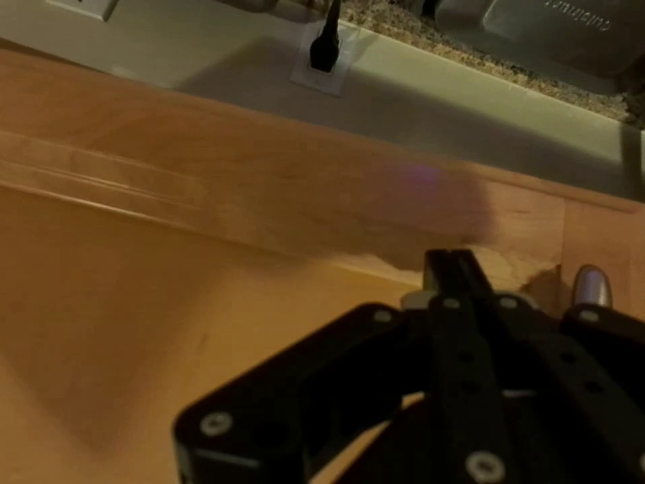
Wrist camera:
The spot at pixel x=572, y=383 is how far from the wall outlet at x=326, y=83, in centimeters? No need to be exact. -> 62 centimeters.
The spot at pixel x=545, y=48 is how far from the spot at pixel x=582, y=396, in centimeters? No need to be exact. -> 60 centimeters.
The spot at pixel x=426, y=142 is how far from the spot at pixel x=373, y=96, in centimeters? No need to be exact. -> 9 centimeters.
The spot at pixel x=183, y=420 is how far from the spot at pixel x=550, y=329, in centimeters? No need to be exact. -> 8 centimeters.
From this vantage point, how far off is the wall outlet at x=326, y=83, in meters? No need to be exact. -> 0.65 meters.
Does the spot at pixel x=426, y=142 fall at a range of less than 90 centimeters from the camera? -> Yes.
